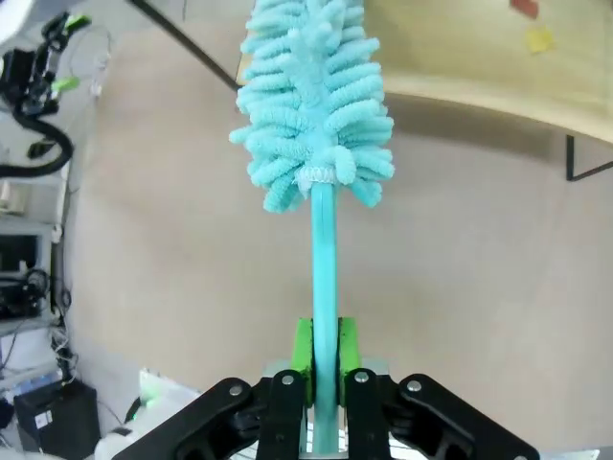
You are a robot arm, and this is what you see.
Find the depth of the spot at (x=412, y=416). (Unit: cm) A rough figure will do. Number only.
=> 9
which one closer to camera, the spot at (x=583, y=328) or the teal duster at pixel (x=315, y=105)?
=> teal duster at pixel (x=315, y=105)
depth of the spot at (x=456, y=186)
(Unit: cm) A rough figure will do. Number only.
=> 39
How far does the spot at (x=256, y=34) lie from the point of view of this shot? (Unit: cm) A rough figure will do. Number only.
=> 13
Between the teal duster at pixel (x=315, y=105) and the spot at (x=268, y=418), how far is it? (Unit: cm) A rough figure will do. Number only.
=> 11
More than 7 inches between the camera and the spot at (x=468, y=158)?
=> Yes
